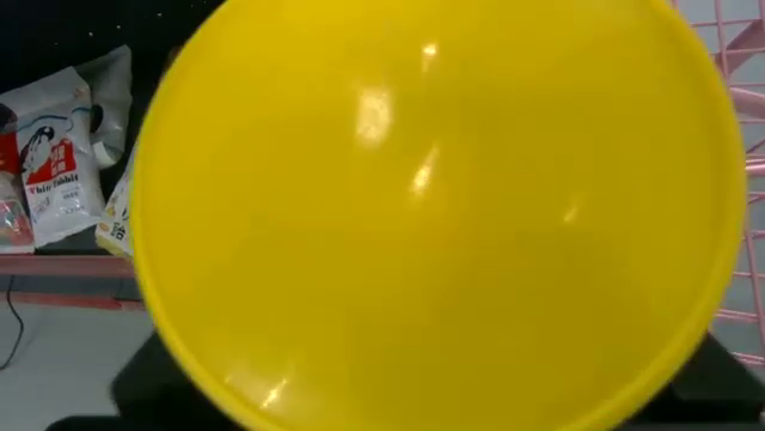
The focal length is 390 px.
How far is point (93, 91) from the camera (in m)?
0.522
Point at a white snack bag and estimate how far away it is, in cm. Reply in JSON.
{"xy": [49, 103], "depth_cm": 51.9}
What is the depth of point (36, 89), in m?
0.520
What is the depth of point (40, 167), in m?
0.511
